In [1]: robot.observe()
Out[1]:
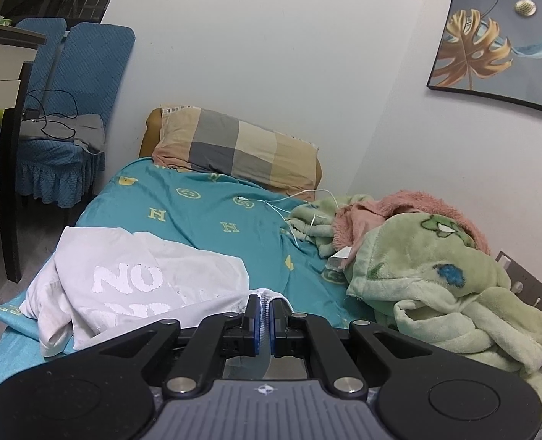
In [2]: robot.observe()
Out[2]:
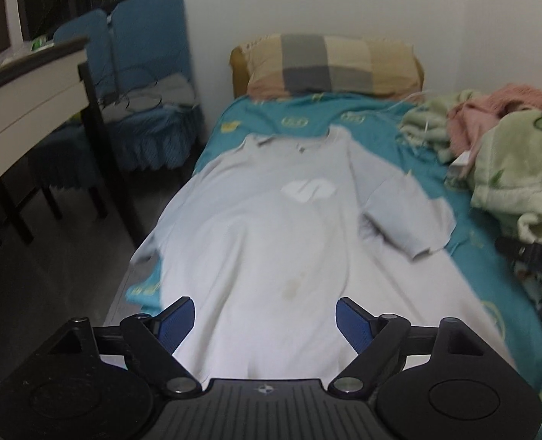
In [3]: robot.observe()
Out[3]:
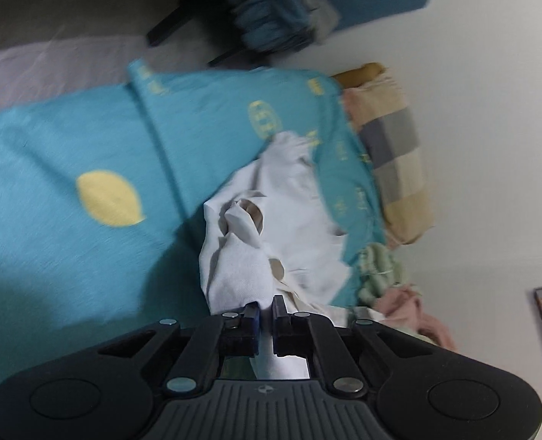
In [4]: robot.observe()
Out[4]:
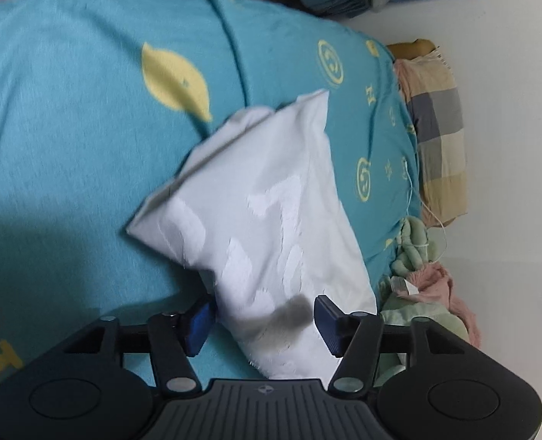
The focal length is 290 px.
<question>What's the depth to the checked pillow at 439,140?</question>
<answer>35.4 inches</answer>
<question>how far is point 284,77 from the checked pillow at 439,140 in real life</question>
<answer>35.6 inches</answer>
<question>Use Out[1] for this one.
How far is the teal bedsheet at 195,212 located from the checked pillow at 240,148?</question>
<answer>18.6 inches</answer>
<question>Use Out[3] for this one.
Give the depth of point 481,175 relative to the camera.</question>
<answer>42.5 inches</answer>
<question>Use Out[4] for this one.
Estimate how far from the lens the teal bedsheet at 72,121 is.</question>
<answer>4.1 inches</answer>
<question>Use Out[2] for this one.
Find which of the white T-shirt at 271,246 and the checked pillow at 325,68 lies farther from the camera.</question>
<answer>the checked pillow</answer>
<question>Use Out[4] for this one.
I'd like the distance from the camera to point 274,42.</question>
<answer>9.7 inches</answer>
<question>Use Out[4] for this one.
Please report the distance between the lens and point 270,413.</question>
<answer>1.9 inches</answer>
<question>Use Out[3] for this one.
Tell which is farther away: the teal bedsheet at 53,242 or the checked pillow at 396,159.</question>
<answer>the checked pillow</answer>
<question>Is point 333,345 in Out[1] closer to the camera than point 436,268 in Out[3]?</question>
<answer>yes</answer>
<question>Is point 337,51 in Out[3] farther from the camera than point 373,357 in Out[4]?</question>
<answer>yes</answer>
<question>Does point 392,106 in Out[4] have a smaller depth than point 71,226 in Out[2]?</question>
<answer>yes</answer>
